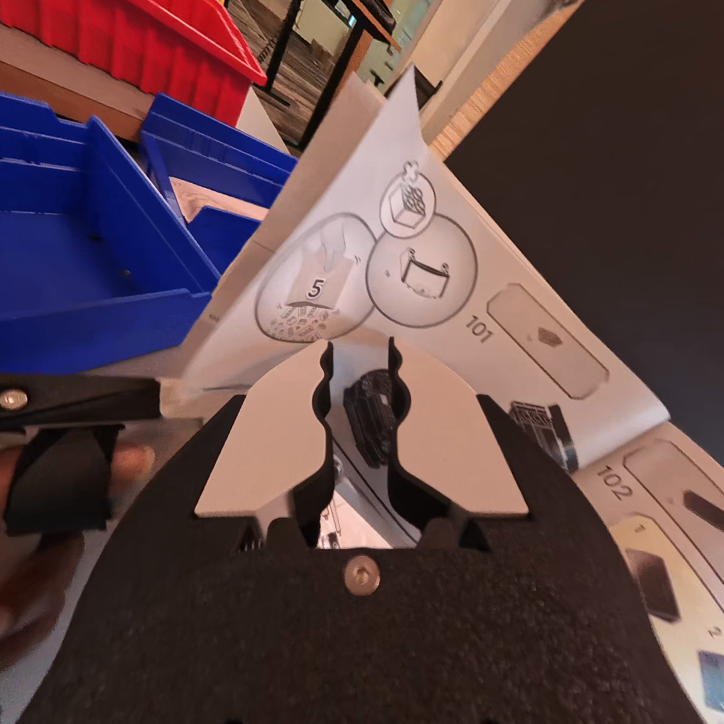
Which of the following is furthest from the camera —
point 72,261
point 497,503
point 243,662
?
point 72,261

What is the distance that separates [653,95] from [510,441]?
0.14 m

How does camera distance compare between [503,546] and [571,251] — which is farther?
[571,251]

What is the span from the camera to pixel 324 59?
456.4 cm

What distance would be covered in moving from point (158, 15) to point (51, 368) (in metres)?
0.45

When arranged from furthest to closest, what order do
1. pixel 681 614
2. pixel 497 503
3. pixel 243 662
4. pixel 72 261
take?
pixel 72 261 > pixel 681 614 > pixel 497 503 > pixel 243 662

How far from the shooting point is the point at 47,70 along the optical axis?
33.8cm

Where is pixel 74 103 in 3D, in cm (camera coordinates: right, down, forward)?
(-33.4, -30.0, 35.3)

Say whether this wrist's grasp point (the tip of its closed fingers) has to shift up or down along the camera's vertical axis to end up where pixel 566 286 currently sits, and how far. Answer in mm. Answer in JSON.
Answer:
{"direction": "up", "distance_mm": 25}

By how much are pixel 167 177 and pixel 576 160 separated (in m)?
0.44

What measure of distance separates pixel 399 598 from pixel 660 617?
0.14m

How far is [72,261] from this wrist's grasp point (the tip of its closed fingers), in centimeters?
33.9

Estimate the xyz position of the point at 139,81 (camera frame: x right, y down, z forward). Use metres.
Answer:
(-0.310, -0.391, 0.423)

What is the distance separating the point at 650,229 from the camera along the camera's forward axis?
11.8 centimetres

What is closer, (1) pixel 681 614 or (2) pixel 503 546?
(2) pixel 503 546

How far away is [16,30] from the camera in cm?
34.6

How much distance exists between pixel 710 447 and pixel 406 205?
6.19 inches

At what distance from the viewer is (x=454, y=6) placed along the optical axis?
149.56 inches

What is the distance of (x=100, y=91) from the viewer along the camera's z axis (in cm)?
37.4

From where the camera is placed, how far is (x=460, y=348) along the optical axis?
12.9cm

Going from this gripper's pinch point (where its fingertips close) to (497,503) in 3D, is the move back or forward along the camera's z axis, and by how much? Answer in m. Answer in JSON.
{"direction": "back", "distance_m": 0.080}

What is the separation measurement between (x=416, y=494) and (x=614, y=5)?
0.608 ft

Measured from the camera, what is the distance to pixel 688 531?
0.378 ft

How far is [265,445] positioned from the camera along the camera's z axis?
7.7 cm

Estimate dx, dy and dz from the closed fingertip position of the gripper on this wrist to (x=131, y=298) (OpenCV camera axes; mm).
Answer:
(-158, -36, 65)

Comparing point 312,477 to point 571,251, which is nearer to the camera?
point 312,477

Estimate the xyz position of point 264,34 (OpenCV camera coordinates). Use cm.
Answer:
(-114.7, -384.8, 357.3)
